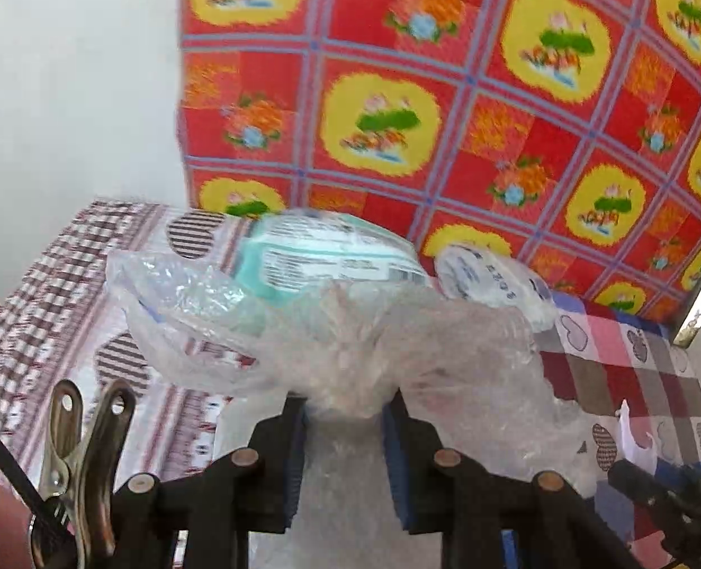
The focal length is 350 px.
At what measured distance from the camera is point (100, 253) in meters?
0.344

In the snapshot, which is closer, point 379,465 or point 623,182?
point 379,465

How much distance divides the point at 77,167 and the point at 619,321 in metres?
0.860

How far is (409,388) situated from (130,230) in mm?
413

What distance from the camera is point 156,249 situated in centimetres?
36.3

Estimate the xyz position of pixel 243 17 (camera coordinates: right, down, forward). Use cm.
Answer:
(-9.6, -25.2, 24.0)

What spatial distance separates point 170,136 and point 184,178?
0.061 metres

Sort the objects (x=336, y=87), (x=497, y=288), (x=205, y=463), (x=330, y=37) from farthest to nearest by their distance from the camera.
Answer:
1. (x=497, y=288)
2. (x=336, y=87)
3. (x=330, y=37)
4. (x=205, y=463)

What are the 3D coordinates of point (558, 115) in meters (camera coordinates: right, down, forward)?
(0.214, -0.177, 0.277)

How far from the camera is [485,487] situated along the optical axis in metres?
0.061

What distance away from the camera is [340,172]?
369mm

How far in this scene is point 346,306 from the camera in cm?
13.0

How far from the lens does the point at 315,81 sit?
29.2cm

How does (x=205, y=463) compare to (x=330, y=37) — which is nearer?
(x=205, y=463)

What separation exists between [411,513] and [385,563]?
5.5 centimetres

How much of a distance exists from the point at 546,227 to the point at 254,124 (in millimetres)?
360

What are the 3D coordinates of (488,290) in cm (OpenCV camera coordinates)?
(14.5, 0.6, 34.5)

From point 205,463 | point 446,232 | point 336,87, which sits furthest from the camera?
point 446,232

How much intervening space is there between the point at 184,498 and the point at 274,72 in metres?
0.341

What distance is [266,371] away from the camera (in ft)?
0.402

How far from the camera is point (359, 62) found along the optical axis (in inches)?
10.77

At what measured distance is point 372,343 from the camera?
0.119 meters
